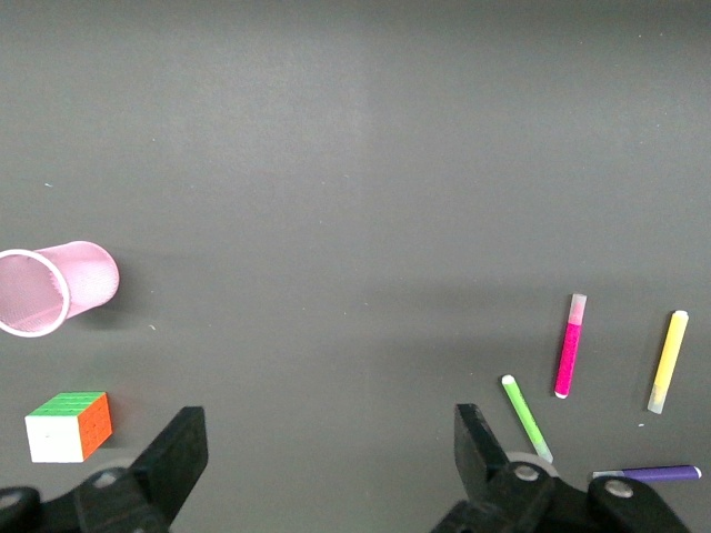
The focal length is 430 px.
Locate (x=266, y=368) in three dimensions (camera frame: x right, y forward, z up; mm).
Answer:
(-117, 541, -122)

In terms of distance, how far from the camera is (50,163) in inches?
19.30

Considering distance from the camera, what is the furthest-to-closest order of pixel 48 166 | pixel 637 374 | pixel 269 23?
pixel 637 374, pixel 48 166, pixel 269 23

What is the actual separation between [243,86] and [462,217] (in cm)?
28.5

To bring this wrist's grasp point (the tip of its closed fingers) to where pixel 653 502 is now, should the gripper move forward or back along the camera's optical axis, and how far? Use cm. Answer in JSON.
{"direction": "back", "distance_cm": 7.2}

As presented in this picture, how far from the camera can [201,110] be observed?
47.6 cm

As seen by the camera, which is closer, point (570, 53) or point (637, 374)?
point (570, 53)

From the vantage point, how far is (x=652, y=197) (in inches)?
19.25

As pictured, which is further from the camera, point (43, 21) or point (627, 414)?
point (627, 414)

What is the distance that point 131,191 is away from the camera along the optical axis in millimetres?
496

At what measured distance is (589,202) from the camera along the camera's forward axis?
0.49 m

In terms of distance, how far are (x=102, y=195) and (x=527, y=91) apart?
0.49 m

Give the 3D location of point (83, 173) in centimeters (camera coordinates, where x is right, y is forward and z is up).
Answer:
(-31.7, 49.2, 11.3)

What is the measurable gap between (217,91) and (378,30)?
0.613 ft

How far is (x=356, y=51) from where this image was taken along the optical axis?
1.513 feet

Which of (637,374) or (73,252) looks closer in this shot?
(73,252)

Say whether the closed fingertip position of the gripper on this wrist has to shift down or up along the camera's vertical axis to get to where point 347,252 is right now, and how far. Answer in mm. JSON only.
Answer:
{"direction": "up", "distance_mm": 84}

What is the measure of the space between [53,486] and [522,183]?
2.385 ft

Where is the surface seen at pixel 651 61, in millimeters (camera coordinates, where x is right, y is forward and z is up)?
(314, 459, 225)

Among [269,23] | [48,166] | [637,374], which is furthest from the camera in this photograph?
[637,374]

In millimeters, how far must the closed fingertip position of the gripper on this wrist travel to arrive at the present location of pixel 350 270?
354

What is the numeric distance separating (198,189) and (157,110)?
9.6 cm

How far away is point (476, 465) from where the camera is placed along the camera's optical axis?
0.12m

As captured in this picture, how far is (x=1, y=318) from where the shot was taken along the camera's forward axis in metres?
0.43

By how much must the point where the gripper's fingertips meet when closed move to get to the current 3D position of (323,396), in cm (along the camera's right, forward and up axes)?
(-3.4, 38.4, -9.8)

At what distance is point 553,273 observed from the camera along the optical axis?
1.673 ft

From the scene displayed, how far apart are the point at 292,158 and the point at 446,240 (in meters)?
0.20
